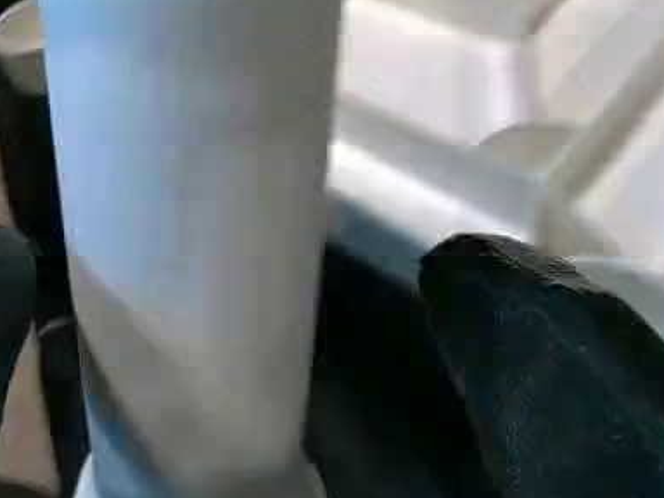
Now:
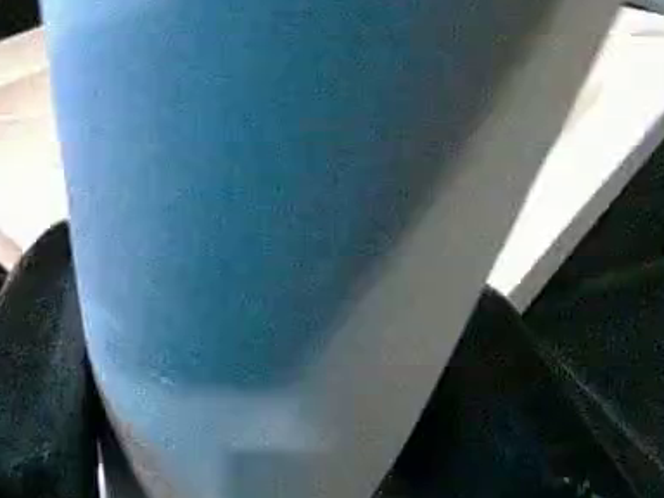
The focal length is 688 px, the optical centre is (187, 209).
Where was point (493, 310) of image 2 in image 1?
on the gripper
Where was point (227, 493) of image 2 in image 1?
out of view
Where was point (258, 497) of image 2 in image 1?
out of view
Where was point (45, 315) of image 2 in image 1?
on the gripper
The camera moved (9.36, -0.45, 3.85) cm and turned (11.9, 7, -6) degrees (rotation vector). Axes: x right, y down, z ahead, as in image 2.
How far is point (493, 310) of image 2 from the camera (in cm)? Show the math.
Match in image 1: it moves with the camera, so can't triangulate
Depth ≈ 8.0 cm
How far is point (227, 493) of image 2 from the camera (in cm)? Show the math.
Match in image 1: out of view, so can't triangulate
Depth ≈ 7.4 cm
